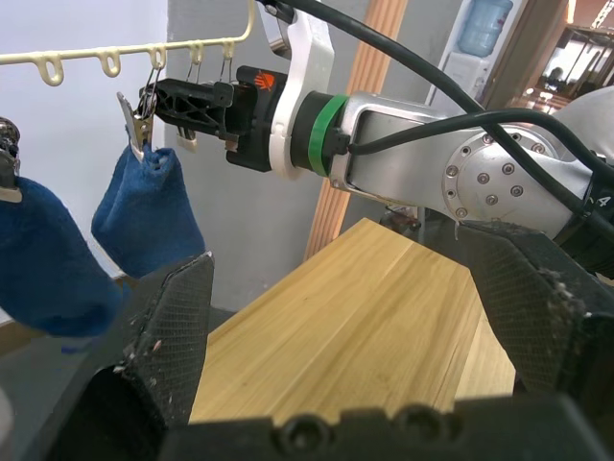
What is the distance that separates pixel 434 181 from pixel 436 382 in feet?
0.933

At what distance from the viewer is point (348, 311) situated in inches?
17.88

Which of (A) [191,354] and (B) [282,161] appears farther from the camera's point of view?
(B) [282,161]

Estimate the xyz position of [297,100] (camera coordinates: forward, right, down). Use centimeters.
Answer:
(20.2, -0.5, -6.9)

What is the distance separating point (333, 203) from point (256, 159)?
1.098 feet

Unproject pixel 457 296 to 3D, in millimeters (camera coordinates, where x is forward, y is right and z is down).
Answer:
(536, 210, 92)

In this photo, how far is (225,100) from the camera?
0.203 meters

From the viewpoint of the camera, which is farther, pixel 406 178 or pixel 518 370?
pixel 406 178

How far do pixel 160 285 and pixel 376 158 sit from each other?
0.147m

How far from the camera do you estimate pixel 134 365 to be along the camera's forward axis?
0.200 ft

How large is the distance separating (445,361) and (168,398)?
0.413 m

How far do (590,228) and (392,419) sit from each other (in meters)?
0.159

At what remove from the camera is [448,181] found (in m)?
0.185

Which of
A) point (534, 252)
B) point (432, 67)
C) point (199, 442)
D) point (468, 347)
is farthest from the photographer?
point (468, 347)

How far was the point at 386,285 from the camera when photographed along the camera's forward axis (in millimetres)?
516

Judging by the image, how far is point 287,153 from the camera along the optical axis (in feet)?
0.692

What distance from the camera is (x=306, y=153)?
8.16 inches

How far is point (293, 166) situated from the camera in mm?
221

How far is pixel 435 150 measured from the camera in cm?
18.5

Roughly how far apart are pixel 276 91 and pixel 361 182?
6.8 cm

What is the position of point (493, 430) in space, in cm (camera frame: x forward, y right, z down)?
(5.0, 2.5, 2.7)

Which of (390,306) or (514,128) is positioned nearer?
(514,128)

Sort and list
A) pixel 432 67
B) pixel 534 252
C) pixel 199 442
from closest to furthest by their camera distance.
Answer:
pixel 199 442
pixel 534 252
pixel 432 67
